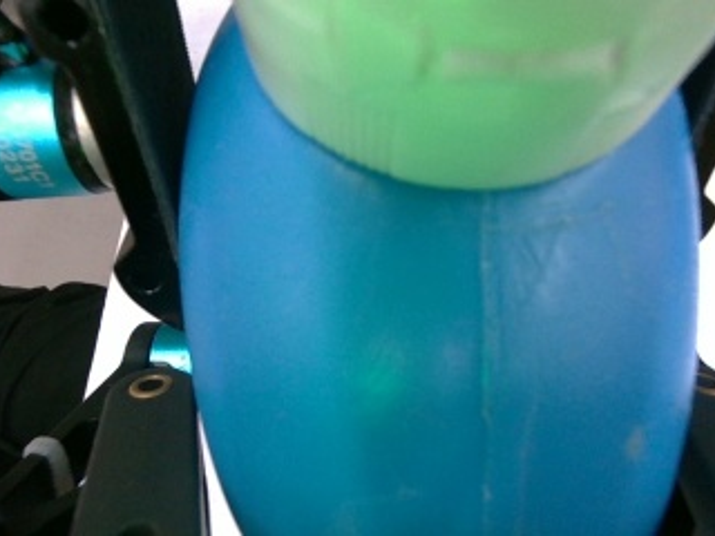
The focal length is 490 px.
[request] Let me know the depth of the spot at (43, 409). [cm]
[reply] I'd estimate 36.1 cm.
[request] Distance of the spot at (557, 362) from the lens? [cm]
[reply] I'd estimate 4.2 cm.
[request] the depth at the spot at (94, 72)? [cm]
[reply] It's roughly 4.3 cm from the lens.
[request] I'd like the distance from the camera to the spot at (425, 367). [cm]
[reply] I'd say 4.2 cm.
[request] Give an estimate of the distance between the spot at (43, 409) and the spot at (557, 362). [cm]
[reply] About 42.1 cm, straight-line.
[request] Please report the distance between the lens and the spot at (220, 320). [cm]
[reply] Depth: 4.6 cm.
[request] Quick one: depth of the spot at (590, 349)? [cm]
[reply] 4.2 cm from the camera.
